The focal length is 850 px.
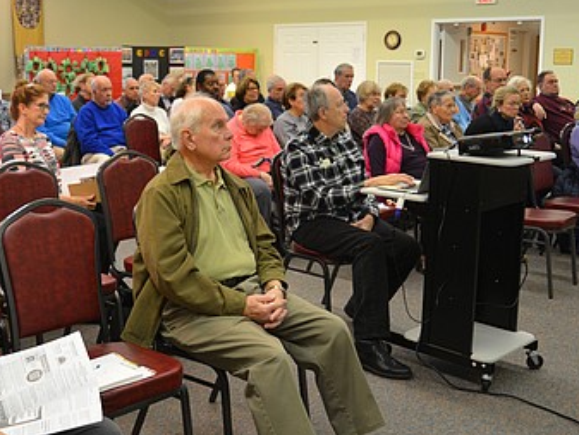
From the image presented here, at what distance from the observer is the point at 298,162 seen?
3.88m

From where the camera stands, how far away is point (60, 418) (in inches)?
69.6

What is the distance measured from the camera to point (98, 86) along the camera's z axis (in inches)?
273

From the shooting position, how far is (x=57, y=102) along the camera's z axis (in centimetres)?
805

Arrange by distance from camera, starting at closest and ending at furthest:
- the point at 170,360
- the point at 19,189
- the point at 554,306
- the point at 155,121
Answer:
the point at 170,360, the point at 19,189, the point at 554,306, the point at 155,121

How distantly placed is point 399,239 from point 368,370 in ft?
1.97

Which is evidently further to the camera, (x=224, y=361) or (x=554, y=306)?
(x=554, y=306)

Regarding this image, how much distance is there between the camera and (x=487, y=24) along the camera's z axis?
13233mm

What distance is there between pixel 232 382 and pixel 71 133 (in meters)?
3.89

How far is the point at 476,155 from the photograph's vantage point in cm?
375

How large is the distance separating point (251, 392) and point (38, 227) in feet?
2.74

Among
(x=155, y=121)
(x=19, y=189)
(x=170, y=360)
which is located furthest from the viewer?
(x=155, y=121)

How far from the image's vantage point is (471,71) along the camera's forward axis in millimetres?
13199

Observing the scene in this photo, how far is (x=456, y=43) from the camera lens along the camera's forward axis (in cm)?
1265

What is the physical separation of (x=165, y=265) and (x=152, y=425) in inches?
33.1

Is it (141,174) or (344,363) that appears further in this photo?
(141,174)

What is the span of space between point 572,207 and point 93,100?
3.78 meters

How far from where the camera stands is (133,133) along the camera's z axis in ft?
21.7

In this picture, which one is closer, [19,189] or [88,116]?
[19,189]

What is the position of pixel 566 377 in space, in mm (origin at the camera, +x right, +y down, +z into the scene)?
(1196, 699, 3887)

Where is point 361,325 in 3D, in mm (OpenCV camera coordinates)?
(309, 472, 3775)

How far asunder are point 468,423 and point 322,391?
0.88m

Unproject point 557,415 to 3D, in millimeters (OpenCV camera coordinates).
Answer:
(1034, 770, 3460)
